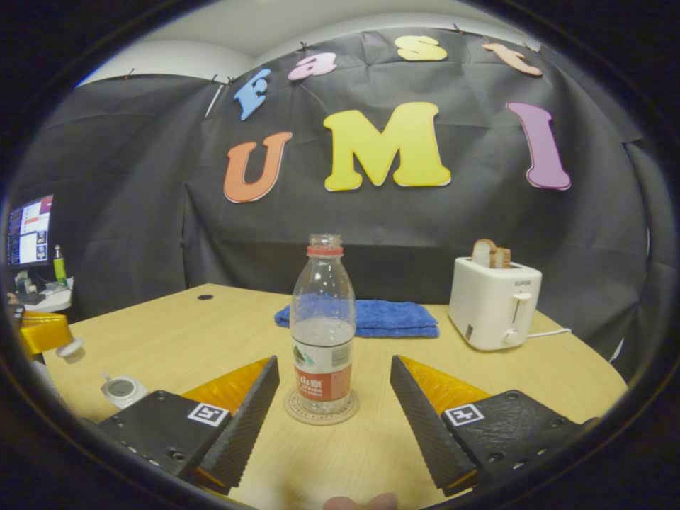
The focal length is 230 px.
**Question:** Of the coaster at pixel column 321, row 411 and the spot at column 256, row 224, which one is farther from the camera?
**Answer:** The farther one is the spot at column 256, row 224.

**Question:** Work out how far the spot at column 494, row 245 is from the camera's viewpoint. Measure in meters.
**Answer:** Depth: 0.376 meters.

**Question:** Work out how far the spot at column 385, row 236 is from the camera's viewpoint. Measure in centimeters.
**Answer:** I'd say 58.6 centimeters.

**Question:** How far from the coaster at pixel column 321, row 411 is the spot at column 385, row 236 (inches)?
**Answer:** Just about 19.1 inches.

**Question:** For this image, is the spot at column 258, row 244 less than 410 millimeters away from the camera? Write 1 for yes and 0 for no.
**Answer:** 0

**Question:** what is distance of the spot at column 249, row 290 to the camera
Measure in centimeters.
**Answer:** 76.6 centimeters from the camera.

